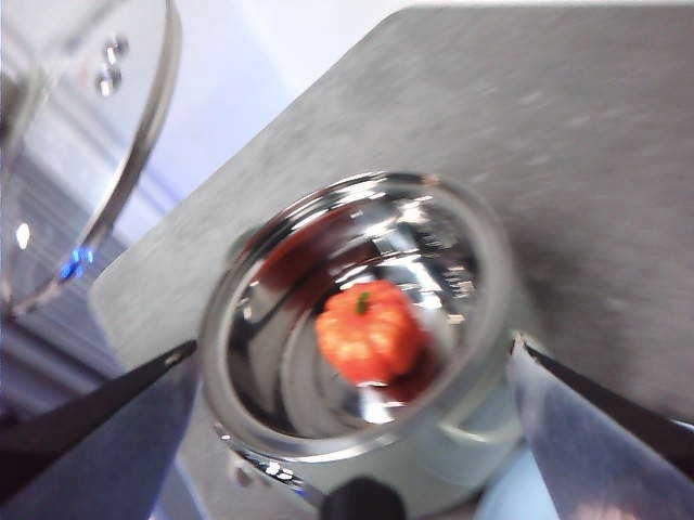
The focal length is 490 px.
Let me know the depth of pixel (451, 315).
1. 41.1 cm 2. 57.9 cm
1.
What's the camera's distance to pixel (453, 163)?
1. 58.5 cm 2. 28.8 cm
1.
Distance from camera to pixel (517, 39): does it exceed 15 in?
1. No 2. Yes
2.
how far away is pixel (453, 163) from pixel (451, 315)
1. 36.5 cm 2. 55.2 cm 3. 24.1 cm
3.
